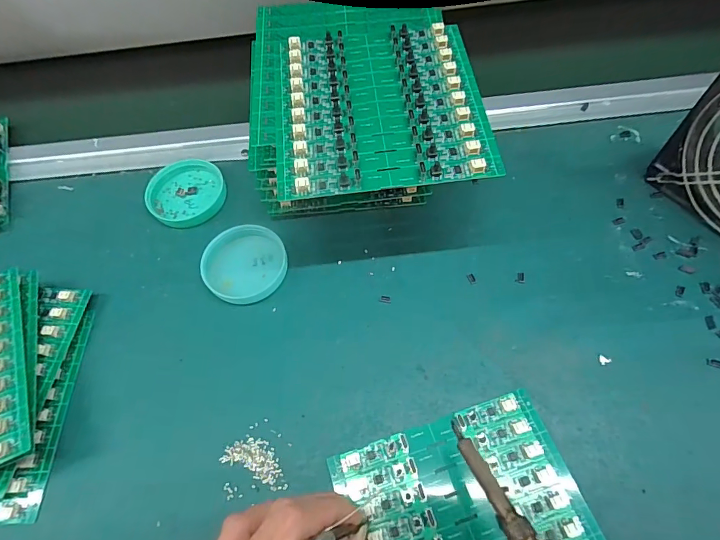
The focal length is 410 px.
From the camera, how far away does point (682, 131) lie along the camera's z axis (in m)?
0.300

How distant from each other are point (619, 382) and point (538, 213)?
141mm

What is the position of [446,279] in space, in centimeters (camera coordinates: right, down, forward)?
(6.5, 0.7, 31.0)

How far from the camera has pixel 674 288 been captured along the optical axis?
0.975ft

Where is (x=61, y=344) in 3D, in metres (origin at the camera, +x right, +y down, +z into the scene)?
(-0.214, 0.053, 0.294)

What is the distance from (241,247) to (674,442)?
323 mm

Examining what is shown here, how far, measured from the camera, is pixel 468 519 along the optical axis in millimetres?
235

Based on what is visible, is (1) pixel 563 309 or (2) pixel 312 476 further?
(1) pixel 563 309

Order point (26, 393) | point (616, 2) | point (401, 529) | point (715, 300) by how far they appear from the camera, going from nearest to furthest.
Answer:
1. point (401, 529)
2. point (26, 393)
3. point (715, 300)
4. point (616, 2)

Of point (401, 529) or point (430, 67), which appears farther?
point (430, 67)

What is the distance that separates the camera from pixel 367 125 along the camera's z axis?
265mm

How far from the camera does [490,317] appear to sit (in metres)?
0.296

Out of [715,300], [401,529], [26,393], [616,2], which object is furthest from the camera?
[616,2]

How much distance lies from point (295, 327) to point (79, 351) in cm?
16.0

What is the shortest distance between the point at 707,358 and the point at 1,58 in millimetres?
714

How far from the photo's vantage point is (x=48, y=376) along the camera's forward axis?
282 millimetres

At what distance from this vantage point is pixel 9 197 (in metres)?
0.376

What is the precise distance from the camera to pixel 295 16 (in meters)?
0.317

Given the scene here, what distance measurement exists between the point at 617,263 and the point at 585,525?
0.182 meters

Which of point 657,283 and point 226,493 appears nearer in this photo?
point 226,493

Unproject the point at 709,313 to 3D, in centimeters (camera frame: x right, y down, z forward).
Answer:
(24.3, 3.0, 28.5)

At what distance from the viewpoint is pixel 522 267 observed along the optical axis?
313mm

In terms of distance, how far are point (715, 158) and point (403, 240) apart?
0.227 m
